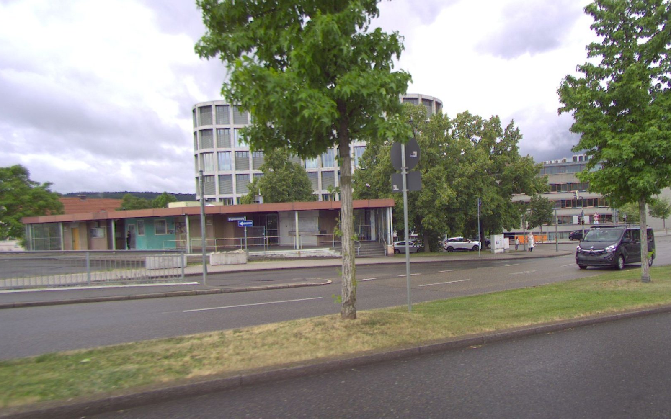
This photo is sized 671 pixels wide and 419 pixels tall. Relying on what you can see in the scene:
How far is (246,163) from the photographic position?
225 ft

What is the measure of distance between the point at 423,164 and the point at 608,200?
19.3m

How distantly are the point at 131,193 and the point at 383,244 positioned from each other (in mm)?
62527

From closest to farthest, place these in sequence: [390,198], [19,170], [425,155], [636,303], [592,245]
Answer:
[636,303] < [592,245] < [390,198] < [425,155] < [19,170]

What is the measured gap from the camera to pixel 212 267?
785 inches

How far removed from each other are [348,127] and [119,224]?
35589mm

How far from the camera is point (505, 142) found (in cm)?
3401

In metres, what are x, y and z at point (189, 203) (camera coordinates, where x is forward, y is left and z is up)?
(27.88, 9.60, 0.36)

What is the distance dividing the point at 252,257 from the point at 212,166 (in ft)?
155

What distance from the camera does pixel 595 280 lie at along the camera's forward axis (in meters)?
10.6

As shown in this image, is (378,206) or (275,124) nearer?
(275,124)

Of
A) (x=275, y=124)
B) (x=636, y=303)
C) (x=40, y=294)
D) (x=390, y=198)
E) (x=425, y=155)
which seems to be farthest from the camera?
(x=425, y=155)

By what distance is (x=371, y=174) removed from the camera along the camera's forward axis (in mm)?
34056

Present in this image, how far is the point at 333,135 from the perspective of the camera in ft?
19.8

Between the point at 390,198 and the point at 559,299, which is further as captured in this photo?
the point at 390,198

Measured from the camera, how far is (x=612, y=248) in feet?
61.5

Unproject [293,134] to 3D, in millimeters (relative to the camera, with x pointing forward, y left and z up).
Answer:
(5916, 581, 1024)

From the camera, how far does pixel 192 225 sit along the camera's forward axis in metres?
32.0

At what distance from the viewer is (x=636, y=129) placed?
1012 cm

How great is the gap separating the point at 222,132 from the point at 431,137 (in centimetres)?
4639

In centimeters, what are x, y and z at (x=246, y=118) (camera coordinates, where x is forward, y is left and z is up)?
(585, 122, 122)

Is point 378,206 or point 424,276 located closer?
point 424,276

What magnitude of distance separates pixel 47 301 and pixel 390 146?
8847mm
